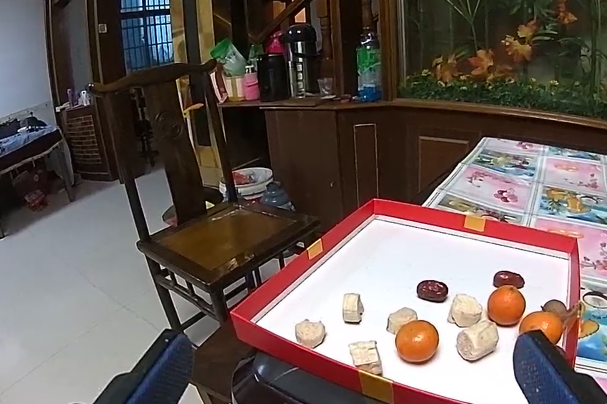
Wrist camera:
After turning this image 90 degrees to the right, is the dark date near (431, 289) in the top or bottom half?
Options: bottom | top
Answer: bottom
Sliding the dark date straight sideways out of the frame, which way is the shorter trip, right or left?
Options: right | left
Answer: right
